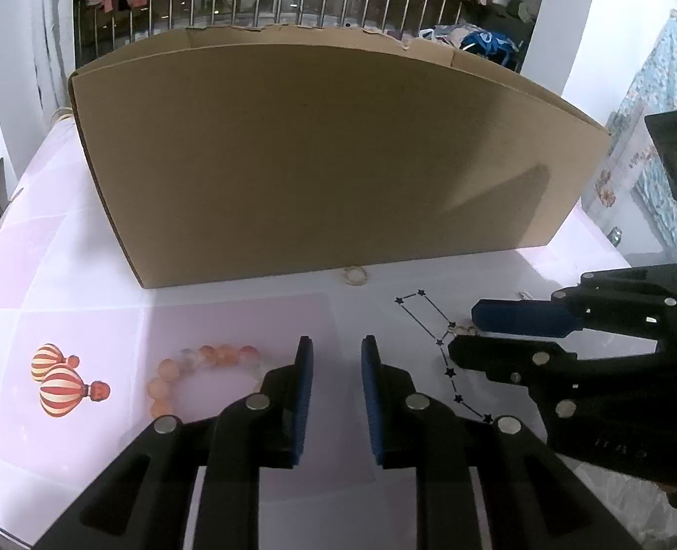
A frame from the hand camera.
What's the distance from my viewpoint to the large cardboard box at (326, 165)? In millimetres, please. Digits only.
112
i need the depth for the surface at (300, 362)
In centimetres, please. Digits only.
10.0
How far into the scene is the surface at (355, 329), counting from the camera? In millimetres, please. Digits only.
142
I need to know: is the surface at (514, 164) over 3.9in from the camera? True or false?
True.
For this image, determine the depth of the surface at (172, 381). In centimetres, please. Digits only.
10.9
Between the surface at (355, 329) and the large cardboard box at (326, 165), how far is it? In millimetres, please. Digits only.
75
